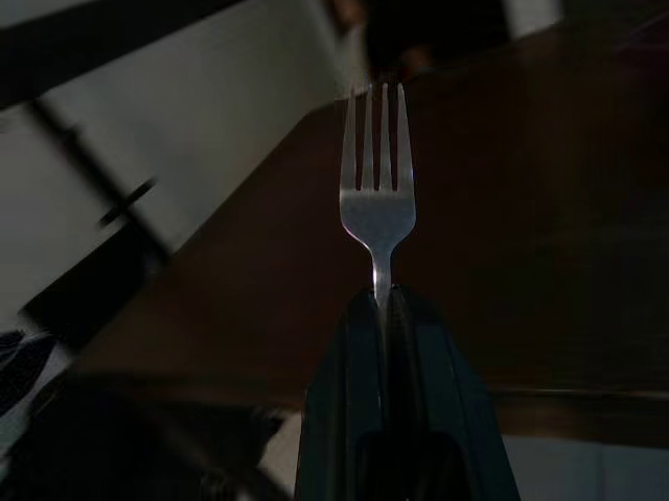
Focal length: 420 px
> I'd like to know the distance between the surface at (431, 381) and the surface at (372, 177). (in cm) A rough figure will do.
My estimate is 7 cm.
> How much larger is the depth of the surface at (367, 212) than that of the surface at (431, 381)? (in cm) A rough figure will do.
Just about 5 cm.
> Is the surface at (412, 305) more remote from the camera than the surface at (361, 240)? Reply YES or NO.
NO
> Estimate depth: the surface at (372, 177). (in cm) A rough figure will do.
It's roughly 13 cm from the lens.
